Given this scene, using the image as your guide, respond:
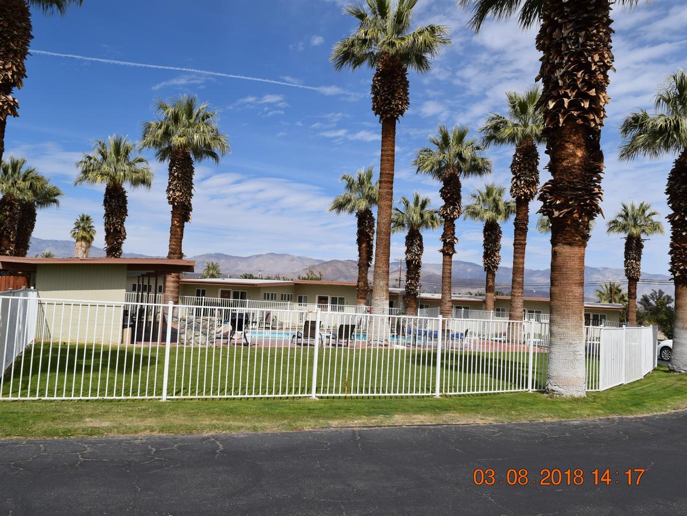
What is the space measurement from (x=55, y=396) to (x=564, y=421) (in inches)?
344

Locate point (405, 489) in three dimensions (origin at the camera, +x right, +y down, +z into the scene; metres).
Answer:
(0.64, 2.40, 5.32)

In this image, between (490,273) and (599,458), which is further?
(490,273)

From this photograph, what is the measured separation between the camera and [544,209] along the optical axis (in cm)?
1163

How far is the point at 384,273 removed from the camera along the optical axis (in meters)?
21.7

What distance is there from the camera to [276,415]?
8202 millimetres

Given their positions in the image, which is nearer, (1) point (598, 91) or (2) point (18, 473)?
(2) point (18, 473)

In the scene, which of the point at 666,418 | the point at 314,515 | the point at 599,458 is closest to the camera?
the point at 314,515

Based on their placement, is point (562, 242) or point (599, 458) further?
point (562, 242)

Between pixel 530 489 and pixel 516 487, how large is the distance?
15 cm

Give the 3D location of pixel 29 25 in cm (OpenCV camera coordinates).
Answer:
(-1072, -791, 1712)

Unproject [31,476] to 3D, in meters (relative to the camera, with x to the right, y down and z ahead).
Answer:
(-3.16, 2.20, 5.07)

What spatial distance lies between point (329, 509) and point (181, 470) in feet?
5.91

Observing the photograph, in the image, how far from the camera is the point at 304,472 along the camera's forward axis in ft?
18.6

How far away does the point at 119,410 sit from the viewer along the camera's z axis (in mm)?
7904

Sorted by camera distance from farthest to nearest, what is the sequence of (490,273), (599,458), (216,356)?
1. (490,273)
2. (216,356)
3. (599,458)

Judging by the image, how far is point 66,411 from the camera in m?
7.63

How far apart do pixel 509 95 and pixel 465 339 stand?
1825 cm

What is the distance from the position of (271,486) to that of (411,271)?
3493cm

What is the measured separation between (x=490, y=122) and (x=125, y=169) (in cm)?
2239

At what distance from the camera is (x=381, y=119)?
72.9 ft

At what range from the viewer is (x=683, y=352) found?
59.2 ft

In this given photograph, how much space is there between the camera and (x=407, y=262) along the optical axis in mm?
41516
